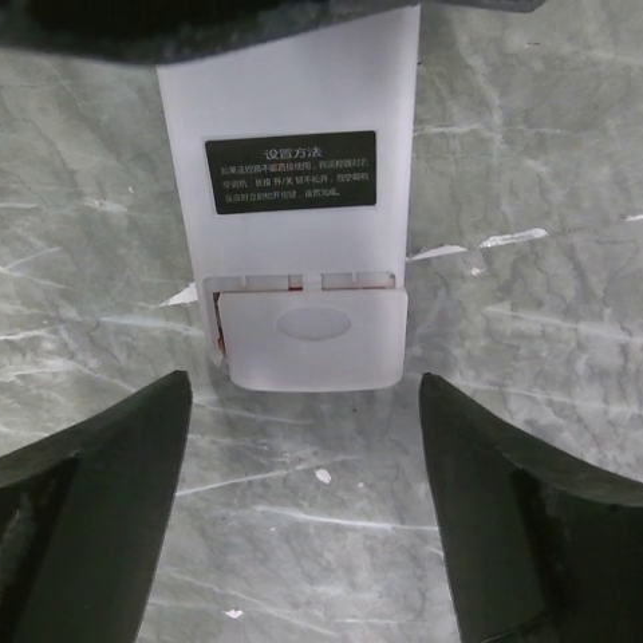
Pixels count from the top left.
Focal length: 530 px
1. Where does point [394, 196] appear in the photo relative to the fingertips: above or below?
Above.
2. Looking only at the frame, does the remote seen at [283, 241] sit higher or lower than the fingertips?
Higher.
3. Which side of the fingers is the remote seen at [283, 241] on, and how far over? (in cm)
0.3 centimetres left.
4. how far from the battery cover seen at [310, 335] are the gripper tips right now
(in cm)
Roughly 1.7 centimetres.
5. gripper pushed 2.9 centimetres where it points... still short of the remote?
No.
